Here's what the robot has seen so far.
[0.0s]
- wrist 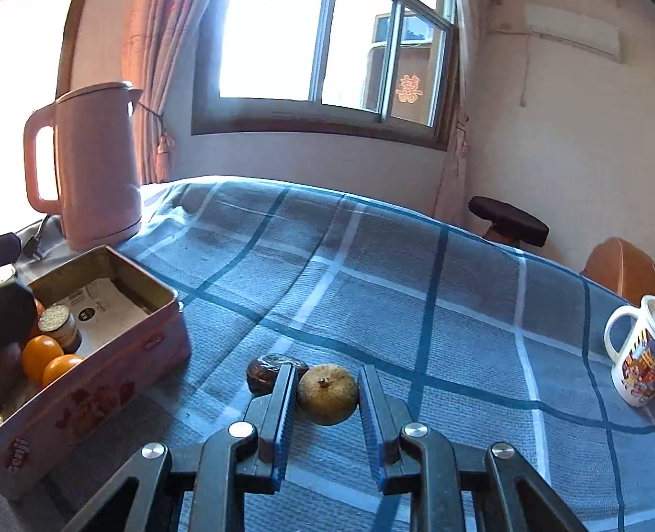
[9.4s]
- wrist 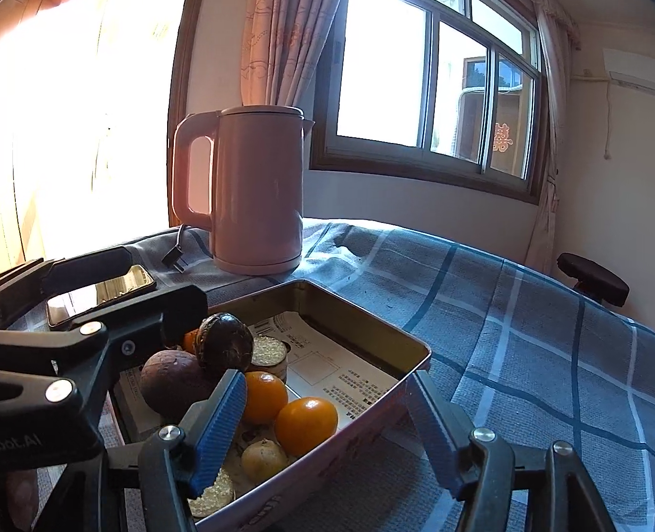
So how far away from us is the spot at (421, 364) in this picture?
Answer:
~179 millimeters
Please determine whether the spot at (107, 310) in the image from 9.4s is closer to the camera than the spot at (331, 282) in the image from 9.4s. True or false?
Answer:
true
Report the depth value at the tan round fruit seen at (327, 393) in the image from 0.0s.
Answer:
~104 millimeters
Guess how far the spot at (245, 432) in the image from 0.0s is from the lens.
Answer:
~72 millimeters
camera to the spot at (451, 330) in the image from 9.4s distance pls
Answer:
~305 millimeters
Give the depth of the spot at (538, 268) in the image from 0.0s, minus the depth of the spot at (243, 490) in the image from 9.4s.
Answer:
161 millimeters
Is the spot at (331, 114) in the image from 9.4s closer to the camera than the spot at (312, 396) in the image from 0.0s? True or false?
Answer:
false
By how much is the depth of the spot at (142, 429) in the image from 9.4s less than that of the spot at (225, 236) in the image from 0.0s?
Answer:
197 millimeters
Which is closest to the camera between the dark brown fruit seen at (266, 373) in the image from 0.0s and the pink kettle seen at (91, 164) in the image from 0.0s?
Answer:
the dark brown fruit
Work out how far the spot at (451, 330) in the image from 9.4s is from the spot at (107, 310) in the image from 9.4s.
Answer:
~318 millimeters
